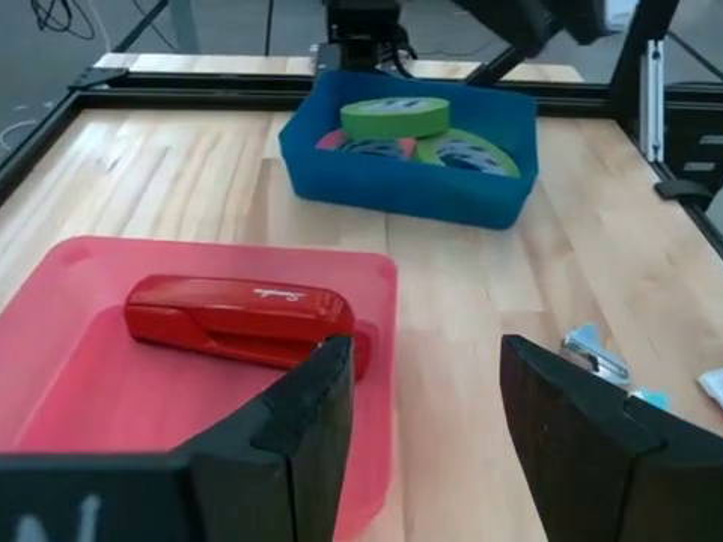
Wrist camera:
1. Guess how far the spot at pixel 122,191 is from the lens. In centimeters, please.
52.8 cm
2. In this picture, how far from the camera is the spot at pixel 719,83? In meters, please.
0.714 m
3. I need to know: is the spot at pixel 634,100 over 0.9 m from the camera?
no
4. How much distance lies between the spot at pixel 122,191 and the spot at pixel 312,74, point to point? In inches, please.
13.1 in
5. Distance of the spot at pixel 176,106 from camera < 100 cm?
yes
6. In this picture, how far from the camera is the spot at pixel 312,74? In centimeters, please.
71.9 cm
